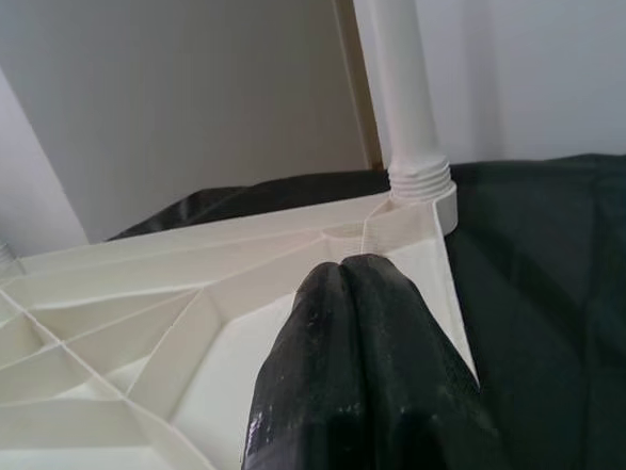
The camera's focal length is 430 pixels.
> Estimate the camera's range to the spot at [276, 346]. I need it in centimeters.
7.4 centimeters
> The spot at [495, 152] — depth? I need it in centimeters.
56.8 centimeters
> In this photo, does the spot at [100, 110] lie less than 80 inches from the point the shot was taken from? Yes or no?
yes
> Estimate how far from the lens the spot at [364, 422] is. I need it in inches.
2.3 inches
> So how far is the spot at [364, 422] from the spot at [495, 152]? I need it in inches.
22.7 inches
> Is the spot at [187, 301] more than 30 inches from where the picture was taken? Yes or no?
no
